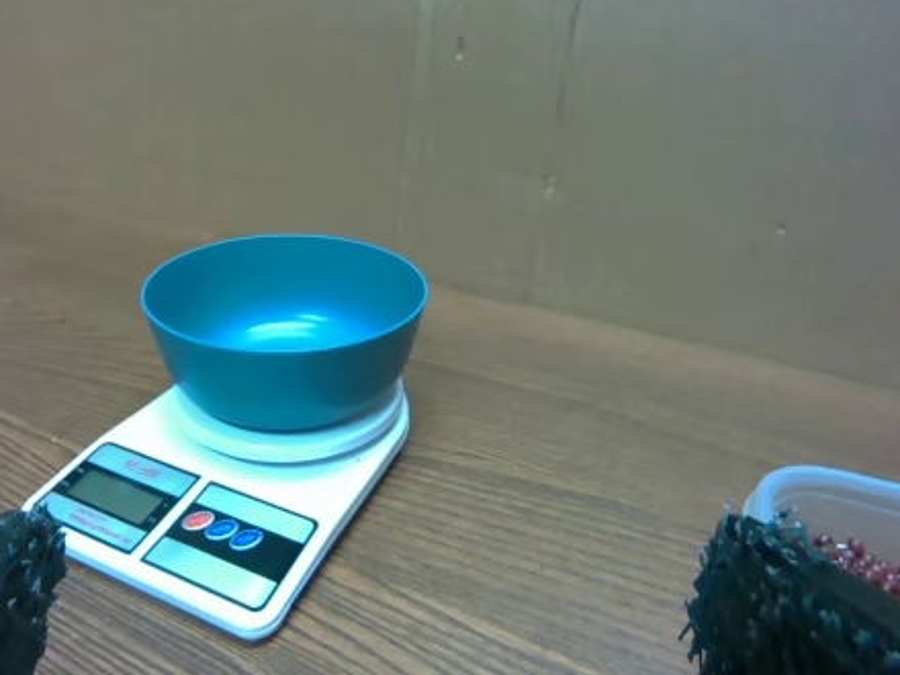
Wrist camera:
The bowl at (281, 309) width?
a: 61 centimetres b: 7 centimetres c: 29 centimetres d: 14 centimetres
d
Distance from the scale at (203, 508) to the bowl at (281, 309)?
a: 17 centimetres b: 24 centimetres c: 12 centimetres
a
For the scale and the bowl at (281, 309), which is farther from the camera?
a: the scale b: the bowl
b
